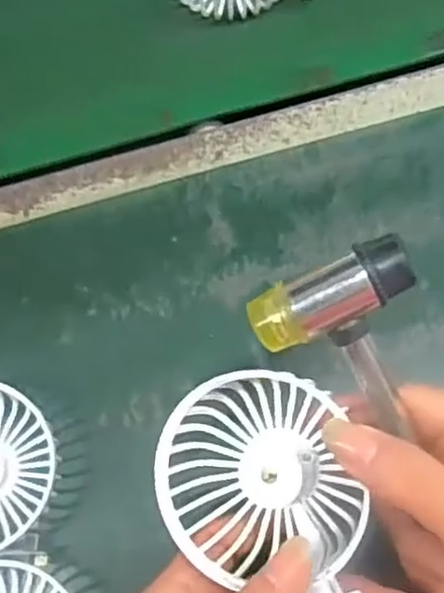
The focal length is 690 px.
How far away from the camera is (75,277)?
40.4 centimetres

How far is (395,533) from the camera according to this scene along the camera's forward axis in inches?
10.65

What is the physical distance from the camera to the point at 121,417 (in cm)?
38.4

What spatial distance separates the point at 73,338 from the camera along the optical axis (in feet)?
1.290

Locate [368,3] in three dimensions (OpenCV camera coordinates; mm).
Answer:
(95, -185, 465)

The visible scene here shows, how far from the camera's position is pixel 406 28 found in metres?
0.462

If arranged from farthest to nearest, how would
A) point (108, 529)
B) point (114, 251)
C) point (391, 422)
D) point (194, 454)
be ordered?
point (114, 251)
point (108, 529)
point (194, 454)
point (391, 422)

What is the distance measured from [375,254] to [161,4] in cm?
29.9

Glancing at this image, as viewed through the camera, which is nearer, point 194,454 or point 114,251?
point 194,454

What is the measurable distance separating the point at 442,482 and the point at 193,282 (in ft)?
0.690

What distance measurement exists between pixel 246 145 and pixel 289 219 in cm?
5.7

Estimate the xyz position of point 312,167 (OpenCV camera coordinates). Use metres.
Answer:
(0.054, -0.075, 0.422)

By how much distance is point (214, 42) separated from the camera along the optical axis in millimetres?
468

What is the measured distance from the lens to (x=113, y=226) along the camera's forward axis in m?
0.418

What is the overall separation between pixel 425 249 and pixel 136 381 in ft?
0.599

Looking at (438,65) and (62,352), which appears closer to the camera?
(62,352)

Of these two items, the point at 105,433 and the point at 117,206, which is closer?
the point at 105,433

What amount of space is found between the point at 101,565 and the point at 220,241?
0.639ft

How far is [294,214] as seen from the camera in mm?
416

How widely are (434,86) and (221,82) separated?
13.3cm

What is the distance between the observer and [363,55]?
1.493 feet

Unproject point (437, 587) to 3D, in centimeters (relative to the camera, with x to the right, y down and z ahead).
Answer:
(8.8, 11.9, 26.9)

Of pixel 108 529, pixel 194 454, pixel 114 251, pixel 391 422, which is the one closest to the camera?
pixel 391 422
